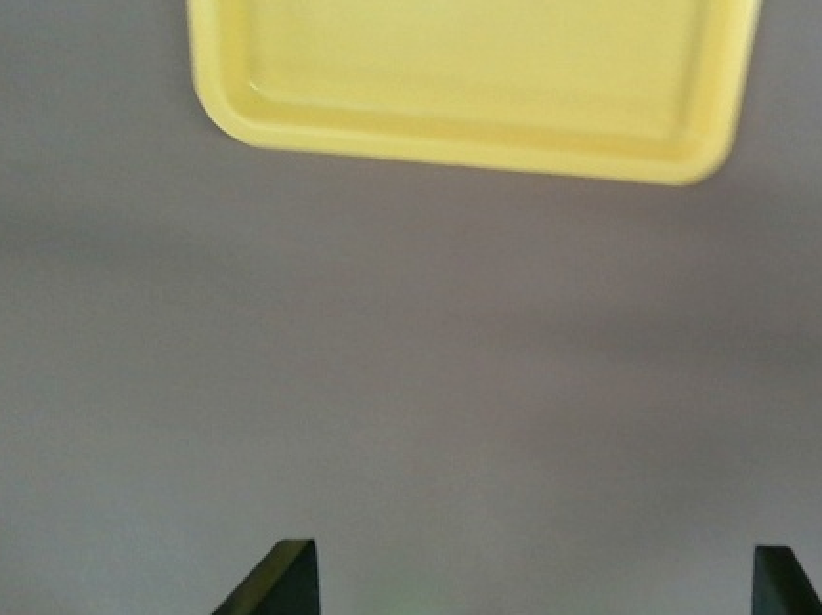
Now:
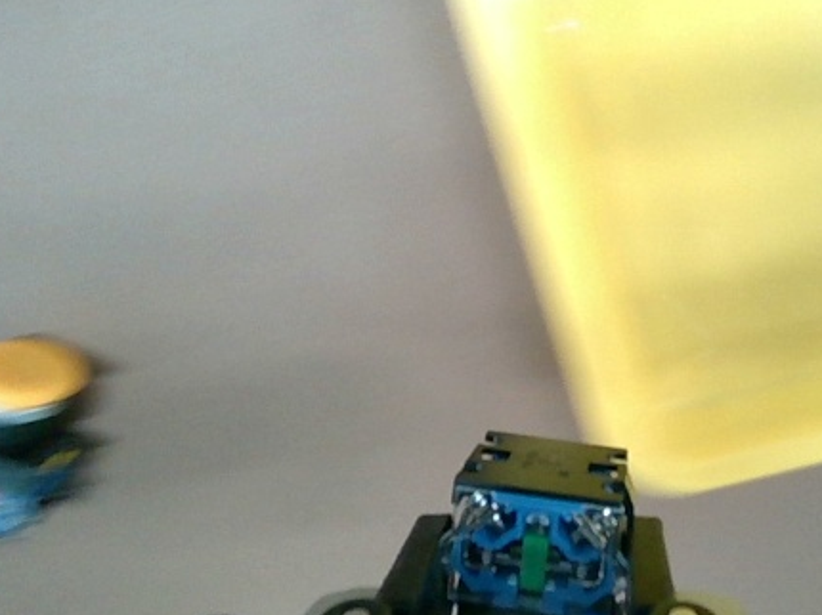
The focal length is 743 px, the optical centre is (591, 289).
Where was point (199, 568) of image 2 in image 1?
out of view
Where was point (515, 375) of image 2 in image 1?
[151, 38]
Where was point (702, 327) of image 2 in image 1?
[289, 52]
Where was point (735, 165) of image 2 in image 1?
out of view
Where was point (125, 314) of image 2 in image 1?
out of view
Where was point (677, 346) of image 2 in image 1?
[269, 59]
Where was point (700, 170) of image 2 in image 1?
out of view
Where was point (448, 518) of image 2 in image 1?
on the gripper
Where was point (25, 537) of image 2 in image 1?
out of view
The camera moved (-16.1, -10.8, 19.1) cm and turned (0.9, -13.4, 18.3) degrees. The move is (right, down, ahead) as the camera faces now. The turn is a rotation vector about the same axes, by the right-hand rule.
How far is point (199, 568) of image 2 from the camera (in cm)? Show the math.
Same point in image 1: out of view, so can't triangulate
Depth by eye ≈ 34.6 cm
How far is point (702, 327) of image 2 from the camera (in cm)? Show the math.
Same point in image 1: (289, 52)
Lens distortion: small
Without the rotation = (289, 52) rotated by (-0.9, 13.4, -18.3) degrees = (424, 153)
Parallax in x = 424 - 702 = -278 px
Pixels from centre = 424 - 591 = -167 px
Depth = (focal length × move right - pixels from centre × move ahead) / parallax = (743 × (-16.1) - (-167) × 19.1) / (-278) = (-11962.3 - (-3189.7)) / (-278) = -8772.6 / (-278) = 31.6 cm
